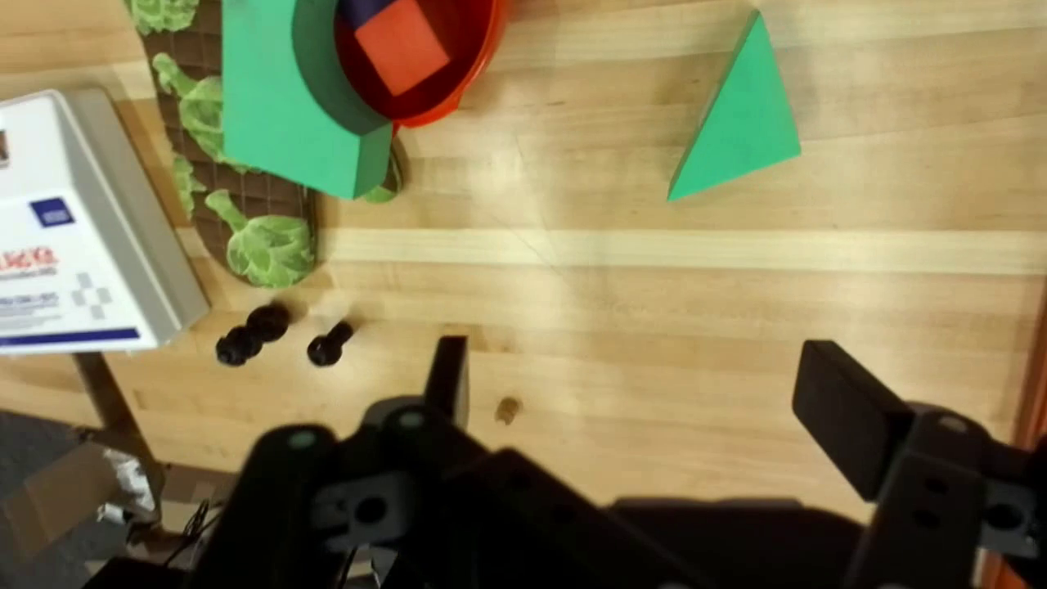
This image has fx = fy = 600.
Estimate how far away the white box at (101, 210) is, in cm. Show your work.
Real size ≈ 21.1 cm
Edge pixels: (99, 89), (104, 351)
Apparent size = √((104 − 99)² + (351 − 89)²) = 262 px
Depth = focal length × real size ÷ apparent size = 600 × 21.1 ÷ 262 = 48.3 cm
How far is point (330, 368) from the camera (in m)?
0.541
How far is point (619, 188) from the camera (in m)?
0.386
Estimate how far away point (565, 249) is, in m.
0.417
